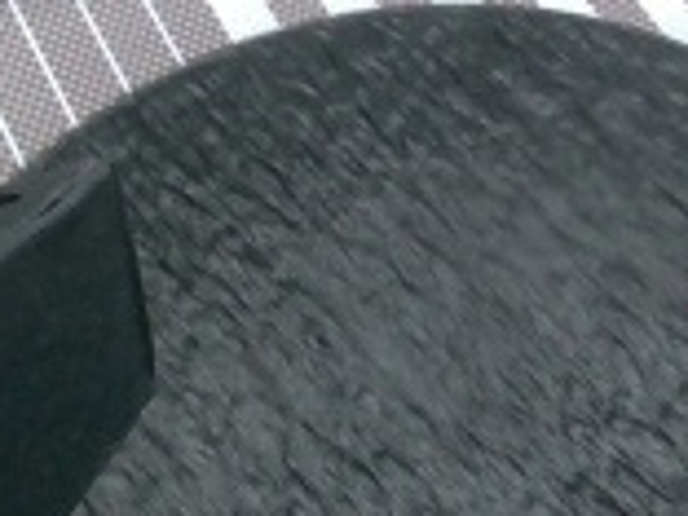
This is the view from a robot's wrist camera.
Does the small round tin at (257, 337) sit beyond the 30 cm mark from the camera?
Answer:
No small round tin in view, so I can't say.
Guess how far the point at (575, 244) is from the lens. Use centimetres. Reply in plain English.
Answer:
Somewhere near 17.7 cm.
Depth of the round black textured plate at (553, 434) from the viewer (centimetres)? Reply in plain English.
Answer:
Estimated at 16.3 cm.
